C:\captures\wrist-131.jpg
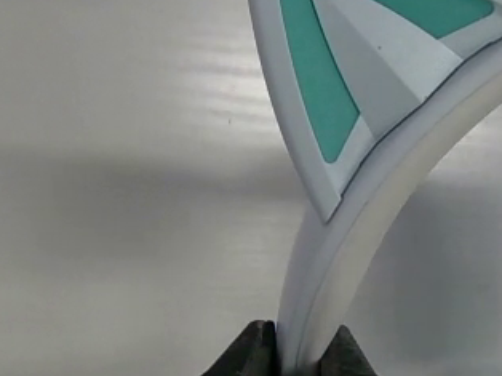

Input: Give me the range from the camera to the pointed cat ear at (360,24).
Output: 4.2 inches.
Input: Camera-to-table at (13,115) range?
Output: 8.7 inches.
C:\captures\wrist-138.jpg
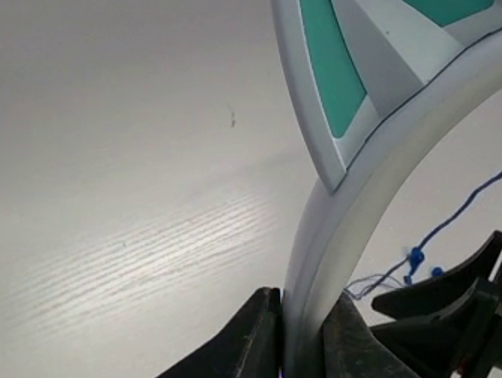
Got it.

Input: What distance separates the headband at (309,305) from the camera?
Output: 4.6 inches.
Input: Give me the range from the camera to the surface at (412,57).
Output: 4.2 inches.
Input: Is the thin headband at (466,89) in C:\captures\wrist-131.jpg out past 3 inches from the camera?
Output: Yes.
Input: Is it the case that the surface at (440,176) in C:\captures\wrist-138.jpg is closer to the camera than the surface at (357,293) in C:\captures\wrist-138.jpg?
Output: No.
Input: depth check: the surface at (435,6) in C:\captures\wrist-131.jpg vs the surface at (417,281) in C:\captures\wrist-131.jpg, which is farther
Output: The surface at (417,281) in C:\captures\wrist-131.jpg.
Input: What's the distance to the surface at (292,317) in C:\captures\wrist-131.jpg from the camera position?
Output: 4.7 inches.
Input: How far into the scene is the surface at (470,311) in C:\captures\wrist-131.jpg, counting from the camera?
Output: 10.0 inches.
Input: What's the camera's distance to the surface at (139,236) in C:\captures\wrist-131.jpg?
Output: 8.9 inches.
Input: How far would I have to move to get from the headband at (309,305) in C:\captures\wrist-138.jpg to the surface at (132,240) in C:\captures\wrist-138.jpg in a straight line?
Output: 17.8 inches.
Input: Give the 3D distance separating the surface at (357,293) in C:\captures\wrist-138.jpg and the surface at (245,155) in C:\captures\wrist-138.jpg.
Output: 7.4 inches.
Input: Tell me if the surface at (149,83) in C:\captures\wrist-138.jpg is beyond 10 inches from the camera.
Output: Yes.
